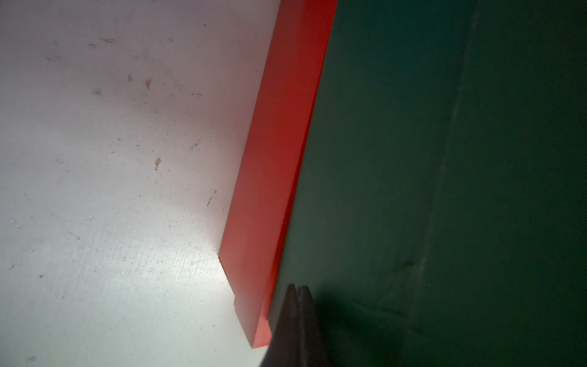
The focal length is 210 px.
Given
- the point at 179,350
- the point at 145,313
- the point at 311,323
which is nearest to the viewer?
the point at 311,323

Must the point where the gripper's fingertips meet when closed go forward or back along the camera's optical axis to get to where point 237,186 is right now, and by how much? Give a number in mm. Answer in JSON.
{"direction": "forward", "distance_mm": 120}

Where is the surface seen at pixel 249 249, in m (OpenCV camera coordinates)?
(-0.034, 0.049, 0.157)

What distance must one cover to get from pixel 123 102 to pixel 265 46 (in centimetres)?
14.4

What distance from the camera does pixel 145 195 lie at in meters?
0.182

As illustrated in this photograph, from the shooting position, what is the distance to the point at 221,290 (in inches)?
9.01

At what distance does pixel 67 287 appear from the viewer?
16.3 cm

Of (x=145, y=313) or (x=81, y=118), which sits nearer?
(x=81, y=118)

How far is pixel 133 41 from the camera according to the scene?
0.166m

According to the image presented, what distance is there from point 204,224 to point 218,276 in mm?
58

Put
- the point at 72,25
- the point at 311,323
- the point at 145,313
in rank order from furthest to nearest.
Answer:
the point at 145,313 > the point at 72,25 > the point at 311,323

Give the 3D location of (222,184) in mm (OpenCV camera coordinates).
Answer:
(-75, 4, 216)

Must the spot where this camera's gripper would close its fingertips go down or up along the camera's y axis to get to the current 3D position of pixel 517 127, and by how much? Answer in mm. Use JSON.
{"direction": "up", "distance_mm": 62}

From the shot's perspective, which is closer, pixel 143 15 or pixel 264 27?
pixel 143 15

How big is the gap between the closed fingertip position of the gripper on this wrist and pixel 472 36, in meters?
0.108

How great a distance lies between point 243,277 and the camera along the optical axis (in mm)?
156

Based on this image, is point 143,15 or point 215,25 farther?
point 215,25

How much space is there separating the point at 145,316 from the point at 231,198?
0.128 metres

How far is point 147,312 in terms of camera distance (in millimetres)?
194

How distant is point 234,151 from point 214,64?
0.261ft

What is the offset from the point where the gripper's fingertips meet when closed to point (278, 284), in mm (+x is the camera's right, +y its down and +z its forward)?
(-9, 7, 26)

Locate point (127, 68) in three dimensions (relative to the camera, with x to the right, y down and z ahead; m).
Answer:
(-0.135, -0.085, 0.166)

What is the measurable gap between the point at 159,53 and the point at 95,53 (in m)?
0.043

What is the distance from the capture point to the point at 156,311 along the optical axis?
19.7 cm

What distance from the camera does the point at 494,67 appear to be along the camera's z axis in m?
0.053

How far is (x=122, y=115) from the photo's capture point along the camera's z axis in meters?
0.168

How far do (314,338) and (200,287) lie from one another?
19.4 centimetres
